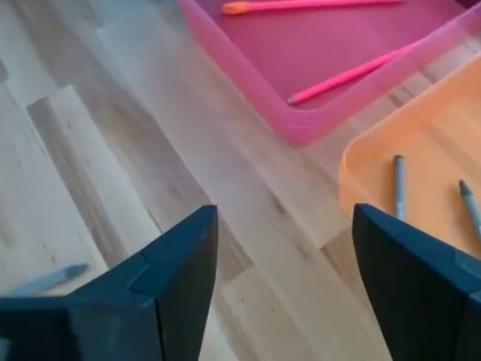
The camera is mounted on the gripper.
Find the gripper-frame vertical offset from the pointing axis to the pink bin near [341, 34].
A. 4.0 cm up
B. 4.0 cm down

A

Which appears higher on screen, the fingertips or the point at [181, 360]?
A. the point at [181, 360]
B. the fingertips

B

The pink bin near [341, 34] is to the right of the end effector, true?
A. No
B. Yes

B

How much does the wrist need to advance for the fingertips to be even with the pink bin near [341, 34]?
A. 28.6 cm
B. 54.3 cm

A

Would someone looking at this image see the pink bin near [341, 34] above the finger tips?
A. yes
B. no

A

